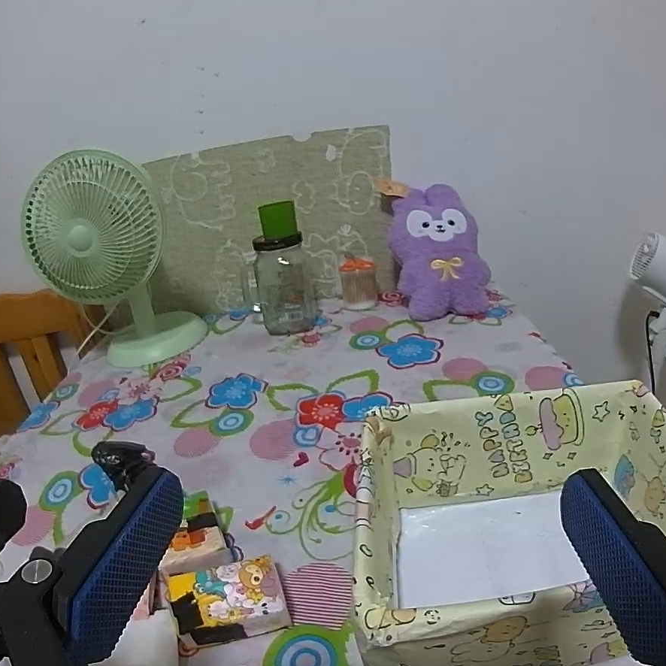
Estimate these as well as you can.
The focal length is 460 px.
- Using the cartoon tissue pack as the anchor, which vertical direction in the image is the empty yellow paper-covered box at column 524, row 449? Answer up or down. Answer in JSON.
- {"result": "up"}
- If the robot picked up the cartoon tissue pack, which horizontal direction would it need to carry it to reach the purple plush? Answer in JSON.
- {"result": "right"}
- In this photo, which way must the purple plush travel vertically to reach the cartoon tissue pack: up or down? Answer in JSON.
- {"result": "down"}
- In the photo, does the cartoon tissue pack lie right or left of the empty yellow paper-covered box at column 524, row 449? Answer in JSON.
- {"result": "left"}
